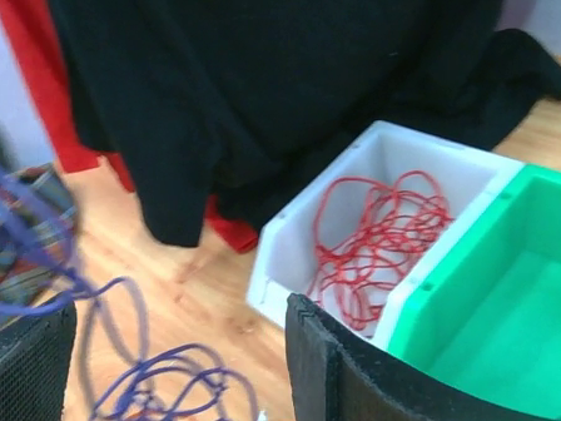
Operator: Pushing the white bin near (393, 149) from its left side in the image, would it travel toward the edge or the middle of the photo?
Robot: the edge
Operator: To push the green plastic bin near (552, 315) off the nearer of the photo's left and right edges, which side of it do I poke, left or right?
Robot: left
